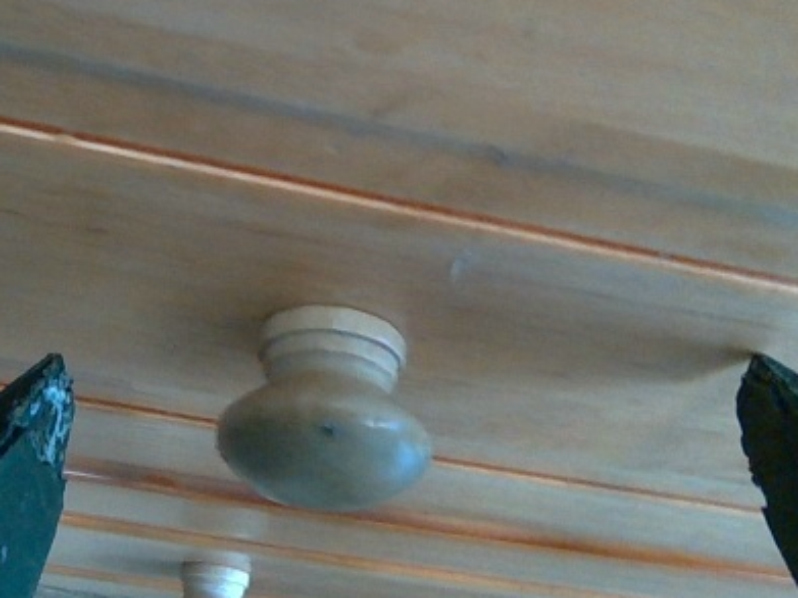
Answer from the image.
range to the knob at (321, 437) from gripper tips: 18 mm
